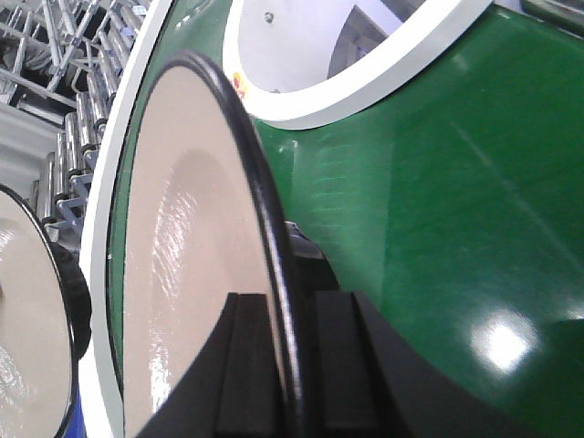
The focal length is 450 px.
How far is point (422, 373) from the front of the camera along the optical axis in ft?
0.263

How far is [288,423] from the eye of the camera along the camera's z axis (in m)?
0.077

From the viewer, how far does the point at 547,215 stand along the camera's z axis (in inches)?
13.22

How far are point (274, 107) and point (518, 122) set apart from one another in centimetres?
31.1

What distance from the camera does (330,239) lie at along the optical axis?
19.40 inches

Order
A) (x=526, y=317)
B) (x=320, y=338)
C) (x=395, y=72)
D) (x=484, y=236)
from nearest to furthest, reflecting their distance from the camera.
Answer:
(x=320, y=338), (x=526, y=317), (x=484, y=236), (x=395, y=72)

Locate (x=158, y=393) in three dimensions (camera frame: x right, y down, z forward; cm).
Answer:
(-6.4, 9.1, 21.9)

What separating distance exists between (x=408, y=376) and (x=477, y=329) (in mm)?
297

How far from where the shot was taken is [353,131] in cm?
52.3

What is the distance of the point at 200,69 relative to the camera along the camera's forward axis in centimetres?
13.4

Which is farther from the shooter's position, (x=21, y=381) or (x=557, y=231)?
(x=21, y=381)

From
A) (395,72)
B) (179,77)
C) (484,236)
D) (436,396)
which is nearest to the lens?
(436,396)

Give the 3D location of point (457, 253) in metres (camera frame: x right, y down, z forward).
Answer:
(0.139, 0.040, 0.378)

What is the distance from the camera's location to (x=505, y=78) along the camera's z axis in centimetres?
40.2

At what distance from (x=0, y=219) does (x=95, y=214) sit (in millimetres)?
683

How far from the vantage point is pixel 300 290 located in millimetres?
100

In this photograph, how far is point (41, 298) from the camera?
332 mm

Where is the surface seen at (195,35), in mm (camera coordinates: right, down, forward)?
(-221, -397, 1046)

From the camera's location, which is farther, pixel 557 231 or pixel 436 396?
pixel 557 231

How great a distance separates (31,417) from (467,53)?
1.655ft

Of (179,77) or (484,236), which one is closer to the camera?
(179,77)

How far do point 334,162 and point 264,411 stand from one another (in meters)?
0.465

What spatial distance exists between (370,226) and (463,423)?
1.296ft
